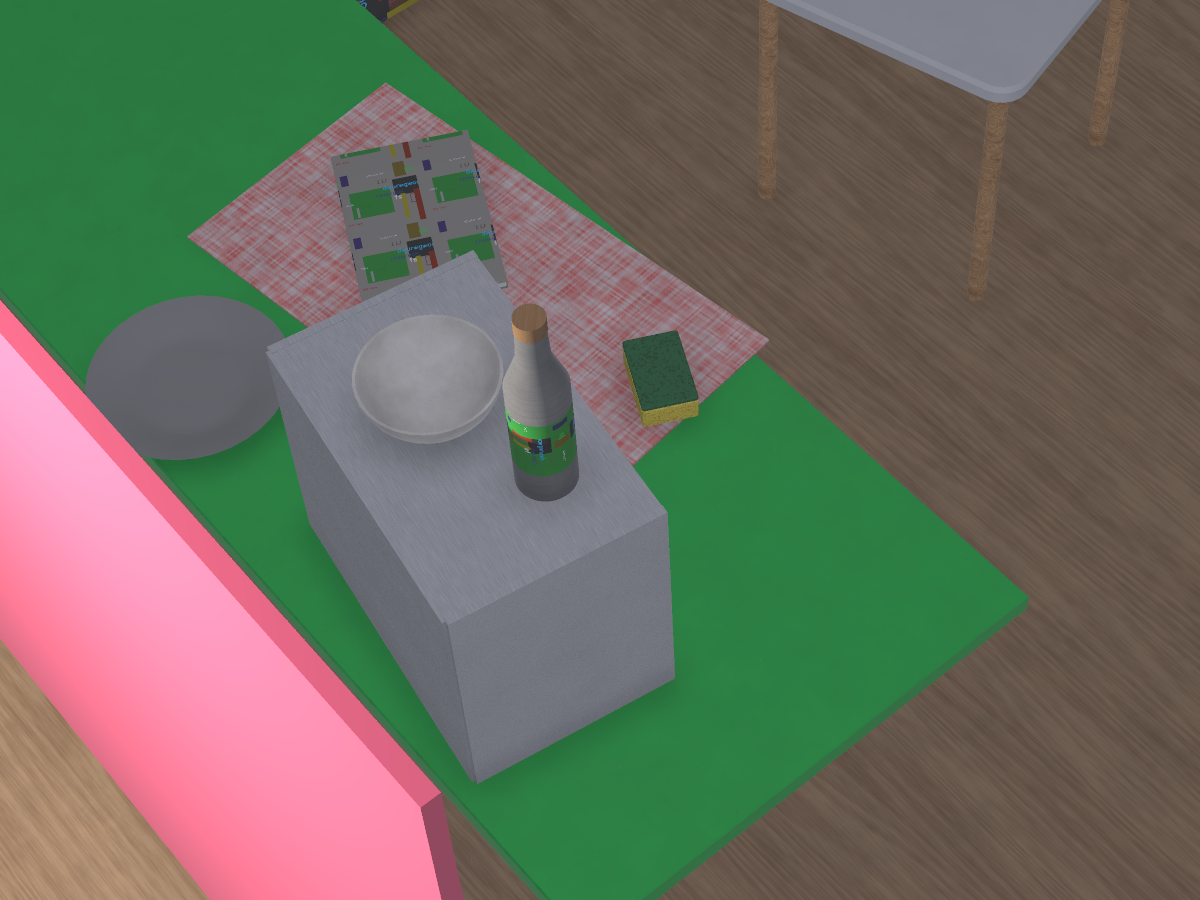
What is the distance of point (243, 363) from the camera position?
8.974 feet

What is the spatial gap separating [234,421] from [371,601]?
329 millimetres

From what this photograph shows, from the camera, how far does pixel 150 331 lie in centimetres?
275.7

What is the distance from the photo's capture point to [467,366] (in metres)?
2.327

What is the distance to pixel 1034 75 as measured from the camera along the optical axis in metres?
3.394

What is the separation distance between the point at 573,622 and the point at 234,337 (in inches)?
26.32

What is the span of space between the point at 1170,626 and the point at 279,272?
1.368 metres

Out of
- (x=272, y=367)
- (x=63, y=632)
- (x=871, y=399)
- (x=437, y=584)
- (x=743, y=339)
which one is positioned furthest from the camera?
(x=871, y=399)

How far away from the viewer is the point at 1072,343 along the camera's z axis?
3.691m

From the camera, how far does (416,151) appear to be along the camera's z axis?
9.505ft

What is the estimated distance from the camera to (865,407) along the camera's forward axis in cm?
363.9

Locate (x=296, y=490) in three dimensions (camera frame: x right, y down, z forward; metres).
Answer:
(-0.325, 0.043, 2.635)

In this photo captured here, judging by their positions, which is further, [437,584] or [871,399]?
[871,399]

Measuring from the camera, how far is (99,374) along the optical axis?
8.916ft

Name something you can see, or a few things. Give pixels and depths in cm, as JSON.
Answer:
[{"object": "bowl", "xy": [428, 378], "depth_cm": 233.3}, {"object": "book", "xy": [414, 210], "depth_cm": 284.3}]

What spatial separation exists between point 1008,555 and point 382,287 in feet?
3.706

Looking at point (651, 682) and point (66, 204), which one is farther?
point (66, 204)

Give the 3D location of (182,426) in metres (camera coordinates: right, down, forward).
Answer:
(-0.457, -0.026, 2.688)
